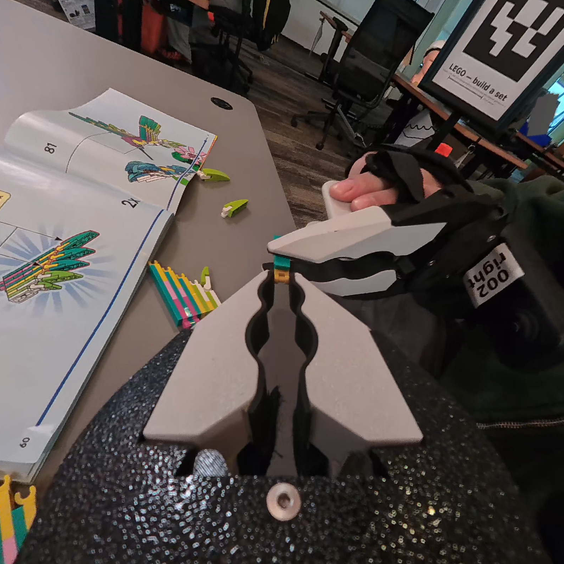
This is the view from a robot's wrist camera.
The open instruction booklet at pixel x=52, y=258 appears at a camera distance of 174 millimetres.
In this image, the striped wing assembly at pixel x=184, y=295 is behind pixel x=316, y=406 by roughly 123 millimetres.
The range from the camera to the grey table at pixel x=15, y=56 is 318 millimetres.
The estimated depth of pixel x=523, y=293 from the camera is 173 millimetres.
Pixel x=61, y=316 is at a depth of 155 millimetres.
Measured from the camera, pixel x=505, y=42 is 658 millimetres away.
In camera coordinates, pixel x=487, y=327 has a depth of 191 millimetres.
